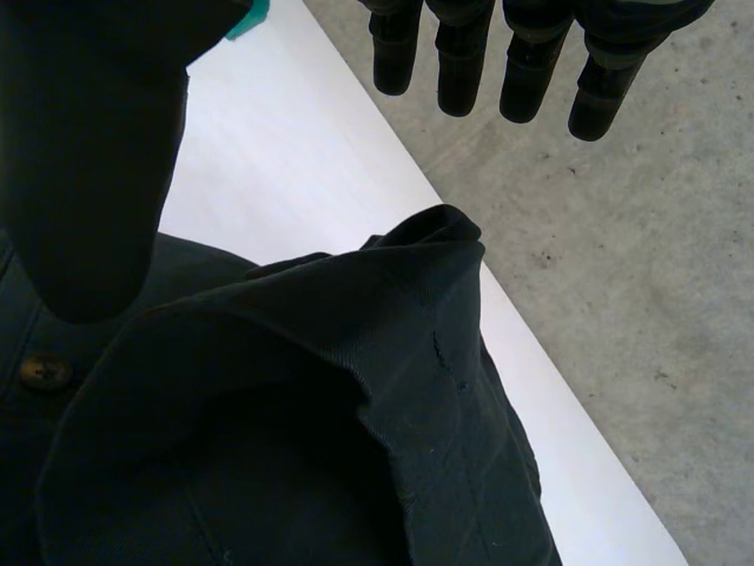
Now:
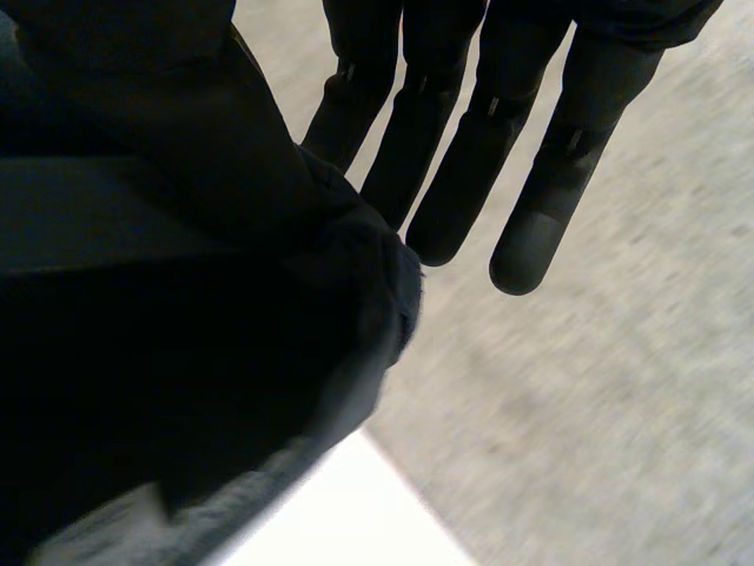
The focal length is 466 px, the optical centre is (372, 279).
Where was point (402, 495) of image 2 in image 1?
[568, 398]
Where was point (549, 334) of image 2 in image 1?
[739, 284]
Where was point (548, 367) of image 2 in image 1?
[731, 314]
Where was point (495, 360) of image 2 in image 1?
[676, 300]
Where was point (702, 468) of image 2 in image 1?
out of view
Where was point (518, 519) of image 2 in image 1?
[673, 437]
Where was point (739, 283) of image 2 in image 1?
out of view
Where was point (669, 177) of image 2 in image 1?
out of view
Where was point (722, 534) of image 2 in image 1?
out of view
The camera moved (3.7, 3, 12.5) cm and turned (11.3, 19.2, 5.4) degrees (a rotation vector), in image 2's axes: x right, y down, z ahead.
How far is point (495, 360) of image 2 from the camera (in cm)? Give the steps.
Match in image 1: (676, 300)
Lens distortion: small
With the camera's turn undone = (676, 300) rotated by (-11.3, -19.2, -5.4) degrees = (496, 366)
Shift in y = 366 - 360 = 6 px, too small to triangulate
Depth by eye: about 51.1 cm
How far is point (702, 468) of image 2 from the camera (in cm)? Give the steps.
Match in image 1: out of view, so can't triangulate
Depth by eye: about 46.6 cm
